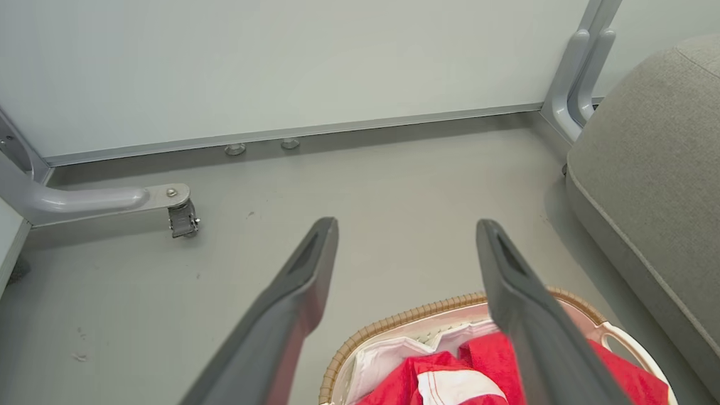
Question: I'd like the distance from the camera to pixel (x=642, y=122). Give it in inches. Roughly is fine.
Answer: around 16 inches

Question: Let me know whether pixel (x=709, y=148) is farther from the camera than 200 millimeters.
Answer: yes

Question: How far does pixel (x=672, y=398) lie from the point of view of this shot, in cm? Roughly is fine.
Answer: around 26 centimeters

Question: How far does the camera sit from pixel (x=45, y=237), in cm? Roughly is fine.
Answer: around 63 centimeters

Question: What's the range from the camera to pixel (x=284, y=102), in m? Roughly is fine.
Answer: around 0.65 meters

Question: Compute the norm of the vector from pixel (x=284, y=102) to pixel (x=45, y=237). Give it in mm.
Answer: around 471 millimeters

